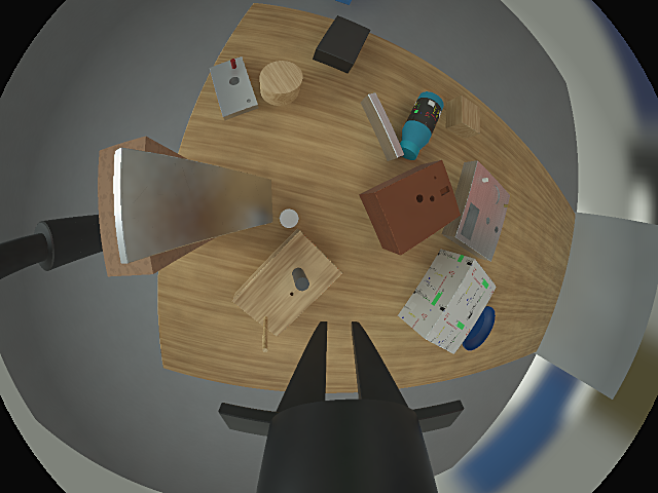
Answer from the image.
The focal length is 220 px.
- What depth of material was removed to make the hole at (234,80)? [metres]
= 0.01
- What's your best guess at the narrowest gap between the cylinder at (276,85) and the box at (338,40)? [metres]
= 0.05
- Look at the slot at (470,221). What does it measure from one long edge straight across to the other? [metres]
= 0.03
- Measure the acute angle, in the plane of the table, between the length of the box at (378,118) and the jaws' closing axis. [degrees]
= 64
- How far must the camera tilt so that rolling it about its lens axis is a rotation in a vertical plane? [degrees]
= 73
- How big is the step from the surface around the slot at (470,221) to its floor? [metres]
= 0.02
